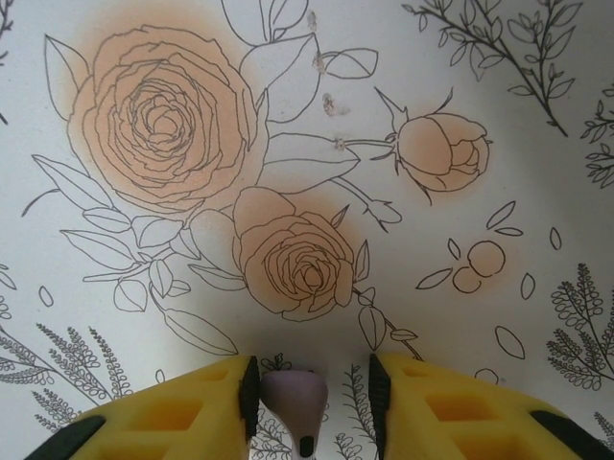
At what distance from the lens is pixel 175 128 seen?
0.254ft

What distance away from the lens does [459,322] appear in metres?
0.087

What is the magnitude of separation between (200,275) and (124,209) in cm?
2.2

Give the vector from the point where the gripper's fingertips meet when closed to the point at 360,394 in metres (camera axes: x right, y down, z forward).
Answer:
(0.012, 0.006, 0.002)

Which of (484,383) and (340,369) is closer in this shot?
(484,383)

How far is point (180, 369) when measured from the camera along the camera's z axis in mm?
95

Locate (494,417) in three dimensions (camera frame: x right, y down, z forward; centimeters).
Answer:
(3.1, 3.2, 6.3)

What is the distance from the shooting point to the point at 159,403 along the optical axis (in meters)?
0.070

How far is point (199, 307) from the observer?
9.0 centimetres

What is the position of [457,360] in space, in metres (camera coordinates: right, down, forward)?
(0.036, 0.032, 0.090)

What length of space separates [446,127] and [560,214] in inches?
1.22

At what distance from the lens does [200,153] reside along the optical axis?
0.079 metres

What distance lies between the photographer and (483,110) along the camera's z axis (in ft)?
0.240

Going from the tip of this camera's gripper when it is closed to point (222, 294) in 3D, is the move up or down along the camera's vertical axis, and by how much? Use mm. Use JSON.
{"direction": "up", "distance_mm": 20}

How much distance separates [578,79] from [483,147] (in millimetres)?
21

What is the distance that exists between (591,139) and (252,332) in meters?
0.084

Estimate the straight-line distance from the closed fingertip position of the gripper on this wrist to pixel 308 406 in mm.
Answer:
8

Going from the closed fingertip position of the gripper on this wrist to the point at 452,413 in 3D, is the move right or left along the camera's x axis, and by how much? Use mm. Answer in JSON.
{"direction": "right", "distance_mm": 27}

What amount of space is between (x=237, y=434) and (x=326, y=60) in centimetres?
7.4

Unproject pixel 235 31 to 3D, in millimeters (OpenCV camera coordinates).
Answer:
(-14, -38, 71)

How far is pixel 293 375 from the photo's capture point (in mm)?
91

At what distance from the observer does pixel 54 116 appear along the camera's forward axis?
0.256ft

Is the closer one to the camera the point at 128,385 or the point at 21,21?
the point at 21,21

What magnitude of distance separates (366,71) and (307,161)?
2.1cm
